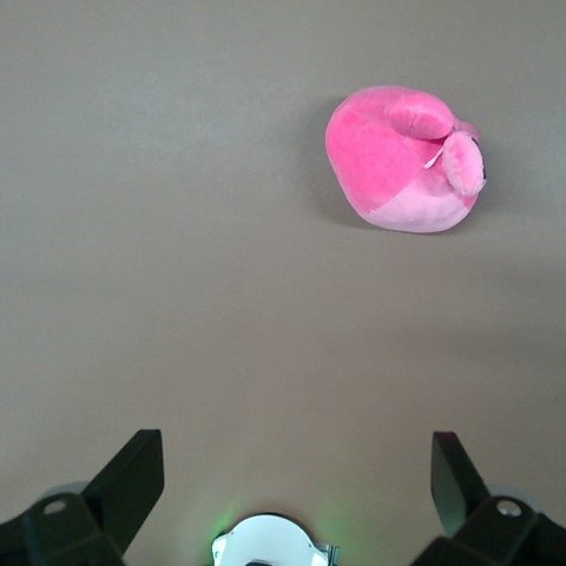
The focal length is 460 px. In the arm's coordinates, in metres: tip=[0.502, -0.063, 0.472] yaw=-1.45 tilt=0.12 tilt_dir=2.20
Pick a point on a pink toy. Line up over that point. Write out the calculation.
Pink toy: at (406, 159)
Going straight down, the gripper lands at: (356, 284)
Offset right in the image ≈ 0.055 m
Offset up in the image ≈ 0.141 m
Image right, in the arm's axes = (cos(yaw), sin(yaw)) = (cos(-1.45), sin(-1.45)) = (0.121, -0.993)
Image up, in the arm's axes = (-sin(yaw), cos(yaw)) = (0.993, 0.121)
Move = offset right · image right + offset up · image up = 0.055 · (0.121, -0.993) + 0.141 · (0.993, 0.121) = (0.147, -0.038) m
Target = tip + move = (0.502, -0.063) + (0.147, -0.038) = (0.649, -0.101) m
Distance to move = √(0.147² + (-0.038)²) = 0.152 m
Lined up before moving (within 0.02 m)? 0.152 ≥ 0.02, so no
